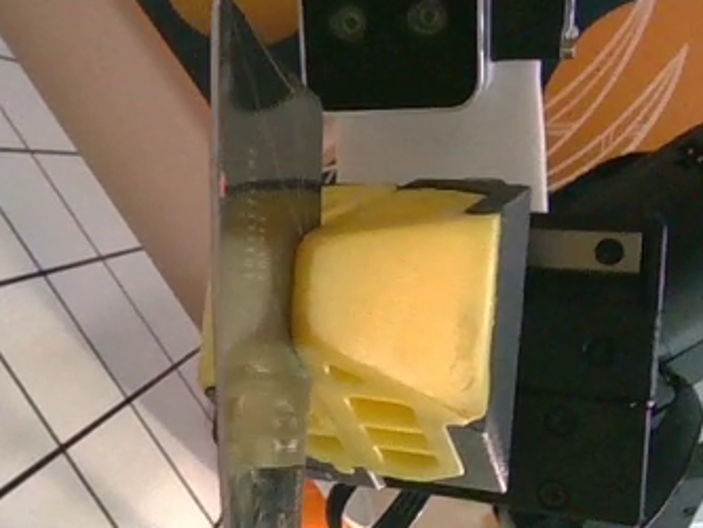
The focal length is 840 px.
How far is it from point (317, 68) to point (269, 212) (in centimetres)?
11.3

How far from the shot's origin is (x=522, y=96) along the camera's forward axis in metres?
0.205

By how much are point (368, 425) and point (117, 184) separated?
0.662m

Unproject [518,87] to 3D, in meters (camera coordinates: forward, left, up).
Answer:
(0.204, -0.038, 0.041)

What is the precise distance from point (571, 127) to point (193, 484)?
1.366 ft

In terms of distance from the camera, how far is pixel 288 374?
11.5 centimetres

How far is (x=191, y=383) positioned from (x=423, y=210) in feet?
1.705

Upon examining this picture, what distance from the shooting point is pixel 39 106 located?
689 millimetres

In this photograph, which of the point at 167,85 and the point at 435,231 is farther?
the point at 167,85

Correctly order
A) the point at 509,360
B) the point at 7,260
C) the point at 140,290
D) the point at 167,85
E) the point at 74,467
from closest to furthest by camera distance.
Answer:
the point at 509,360 → the point at 74,467 → the point at 7,260 → the point at 140,290 → the point at 167,85

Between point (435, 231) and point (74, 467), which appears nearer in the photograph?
point (435, 231)

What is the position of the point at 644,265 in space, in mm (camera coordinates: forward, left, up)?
(191, -62, 0)

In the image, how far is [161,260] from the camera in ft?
2.486

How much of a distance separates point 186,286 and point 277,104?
68.2 centimetres

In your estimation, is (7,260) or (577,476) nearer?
(577,476)

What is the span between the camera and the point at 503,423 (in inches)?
5.93

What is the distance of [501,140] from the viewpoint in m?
0.208

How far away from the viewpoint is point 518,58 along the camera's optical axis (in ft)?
0.661

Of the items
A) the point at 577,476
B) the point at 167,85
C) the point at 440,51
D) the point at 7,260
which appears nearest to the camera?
the point at 577,476

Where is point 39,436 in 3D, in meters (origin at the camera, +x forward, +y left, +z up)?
(0.412, 0.161, -0.089)

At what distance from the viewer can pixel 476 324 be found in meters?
0.128

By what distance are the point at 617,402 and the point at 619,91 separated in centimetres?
57.4

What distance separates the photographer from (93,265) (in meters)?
0.597
